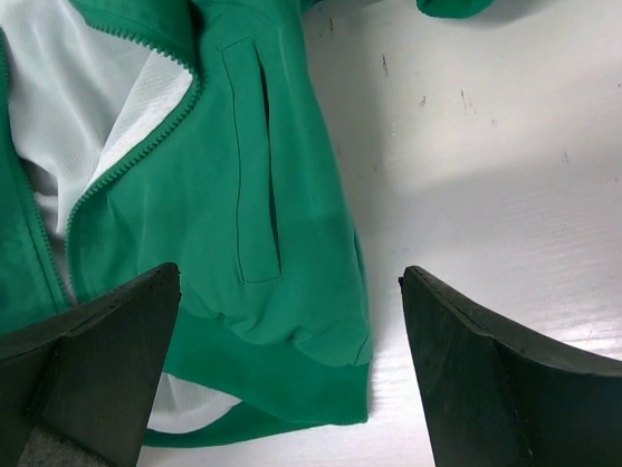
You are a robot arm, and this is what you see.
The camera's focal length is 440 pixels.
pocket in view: True.
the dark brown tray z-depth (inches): Can't see any dark brown tray.
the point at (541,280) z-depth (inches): 8.8
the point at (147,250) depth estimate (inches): 9.9
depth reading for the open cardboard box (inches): Not in frame.
